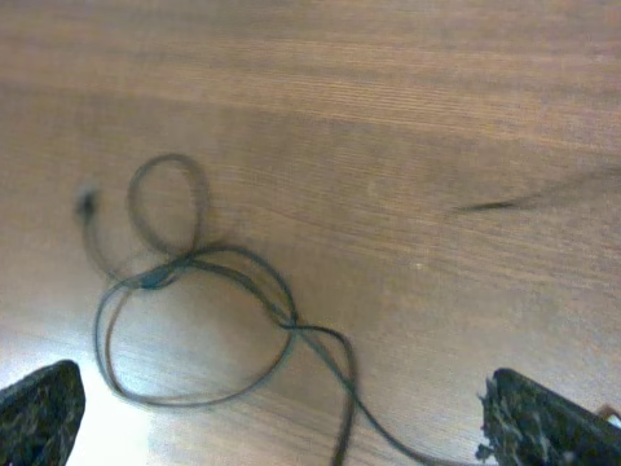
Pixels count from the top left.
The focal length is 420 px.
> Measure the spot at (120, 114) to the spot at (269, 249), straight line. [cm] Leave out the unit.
20.0
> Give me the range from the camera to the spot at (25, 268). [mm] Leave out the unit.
421
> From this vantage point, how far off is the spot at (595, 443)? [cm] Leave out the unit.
6.5
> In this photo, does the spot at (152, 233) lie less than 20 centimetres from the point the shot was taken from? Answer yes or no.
no
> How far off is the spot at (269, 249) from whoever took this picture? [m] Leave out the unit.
0.354
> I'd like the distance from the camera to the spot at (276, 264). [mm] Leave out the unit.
353
